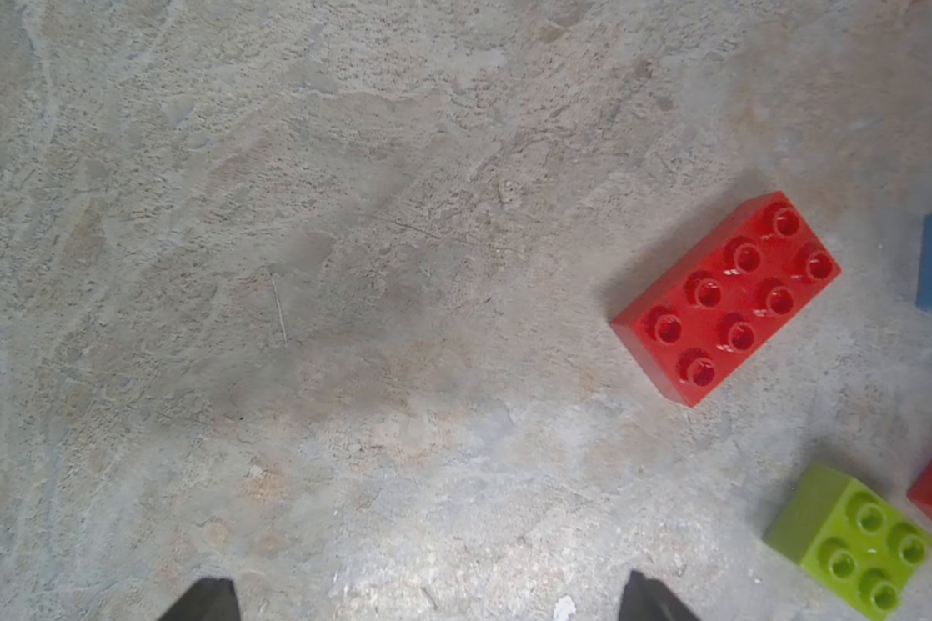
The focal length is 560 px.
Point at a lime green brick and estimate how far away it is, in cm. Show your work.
Pixel: (840, 533)
Endpoints: (821, 581), (881, 499)
Span in the image = √((881 - 821)² + (581 - 499)²) = 102 px
True span ≈ 3.0 cm
Depth = focal length · true span / span in the image = 560 · 3.0 / 102 = 16.5 cm
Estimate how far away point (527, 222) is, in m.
0.188
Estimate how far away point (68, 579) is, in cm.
18.1
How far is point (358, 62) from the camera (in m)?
0.187
